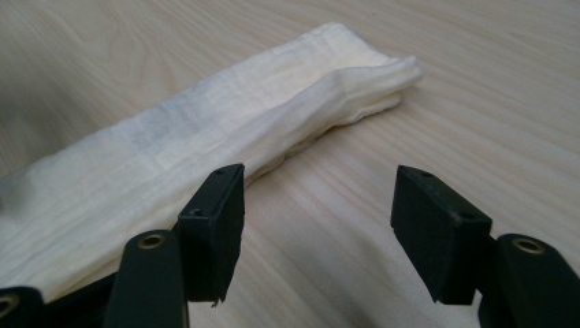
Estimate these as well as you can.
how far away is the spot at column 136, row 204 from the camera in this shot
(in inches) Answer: 4.9
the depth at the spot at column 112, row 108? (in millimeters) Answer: 176
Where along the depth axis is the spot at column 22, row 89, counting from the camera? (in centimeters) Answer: 19.0
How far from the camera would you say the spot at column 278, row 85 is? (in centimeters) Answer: 17.0
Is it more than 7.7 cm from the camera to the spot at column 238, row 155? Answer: yep
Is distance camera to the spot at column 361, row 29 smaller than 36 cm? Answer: yep
